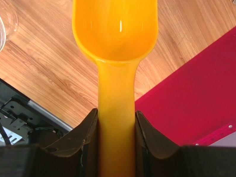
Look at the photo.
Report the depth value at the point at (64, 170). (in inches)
about 2.0 inches
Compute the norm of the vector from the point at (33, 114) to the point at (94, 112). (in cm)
about 27.5 centimetres
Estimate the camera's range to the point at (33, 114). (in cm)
about 36.4 centimetres
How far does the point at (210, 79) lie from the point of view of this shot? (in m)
about 0.362 metres
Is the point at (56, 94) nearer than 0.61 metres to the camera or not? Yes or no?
yes
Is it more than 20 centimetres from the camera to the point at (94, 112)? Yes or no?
no
